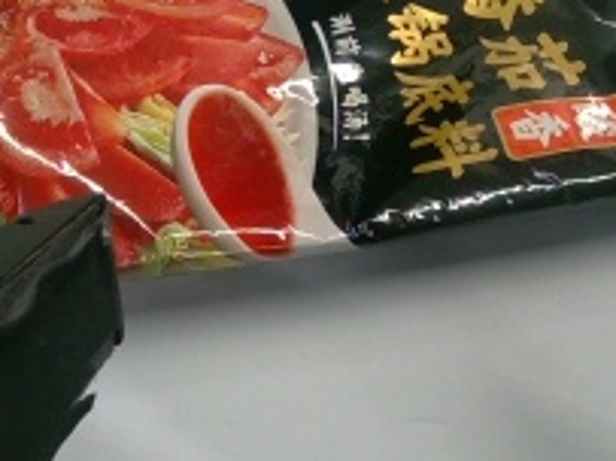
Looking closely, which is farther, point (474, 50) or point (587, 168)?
point (474, 50)

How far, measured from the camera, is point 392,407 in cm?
14.7

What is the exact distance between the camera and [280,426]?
0.495ft

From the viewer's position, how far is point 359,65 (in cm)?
16.2

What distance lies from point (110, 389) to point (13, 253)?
9.3 centimetres

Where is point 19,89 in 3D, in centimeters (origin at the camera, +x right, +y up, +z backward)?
(-6.8, 3.4, -16.1)

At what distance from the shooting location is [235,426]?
0.502ft

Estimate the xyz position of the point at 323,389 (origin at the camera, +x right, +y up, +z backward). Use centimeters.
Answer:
(0.4, -3.6, -15.3)

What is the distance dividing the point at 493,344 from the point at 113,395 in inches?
3.49

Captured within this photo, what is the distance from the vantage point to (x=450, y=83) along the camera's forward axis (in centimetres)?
15.6

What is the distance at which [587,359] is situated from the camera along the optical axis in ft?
0.470

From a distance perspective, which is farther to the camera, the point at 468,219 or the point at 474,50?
the point at 474,50

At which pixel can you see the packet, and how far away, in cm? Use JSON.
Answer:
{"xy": [344, 43], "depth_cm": 16.6}

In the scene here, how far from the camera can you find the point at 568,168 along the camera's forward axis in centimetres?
14.0

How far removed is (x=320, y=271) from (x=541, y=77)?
72 millimetres

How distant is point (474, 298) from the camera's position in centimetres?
15.5

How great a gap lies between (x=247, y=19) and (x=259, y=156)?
0.145 feet
